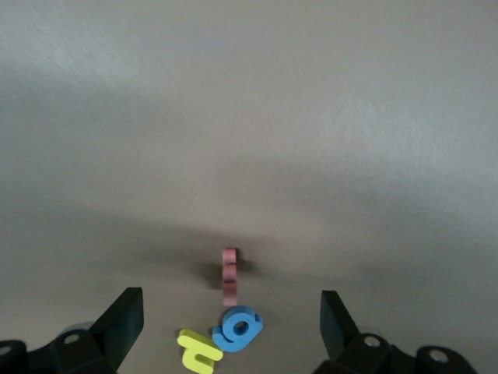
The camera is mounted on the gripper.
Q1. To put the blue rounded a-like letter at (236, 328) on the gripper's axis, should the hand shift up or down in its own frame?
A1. down

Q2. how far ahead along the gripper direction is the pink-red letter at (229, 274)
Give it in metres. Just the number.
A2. 0.022

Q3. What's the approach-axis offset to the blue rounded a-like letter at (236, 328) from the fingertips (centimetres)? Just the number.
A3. 4.3

